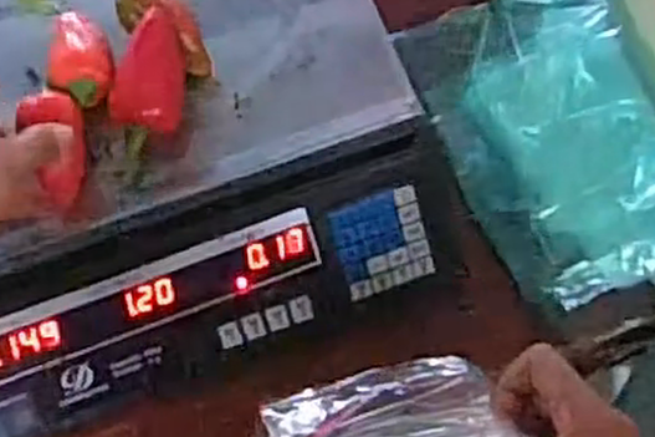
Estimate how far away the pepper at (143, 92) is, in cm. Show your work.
Endpoints: (147, 7), (135, 177)
True size ~ 10.2 cm
Apparent size = sqrt((147 - 135)**2 + (177 - 7)**2) = 170 px
Focal length ~ 970 px
Distance from the camera = focal length * true size / apparent size = 970 * 10.2 / 170 = 58.2 cm
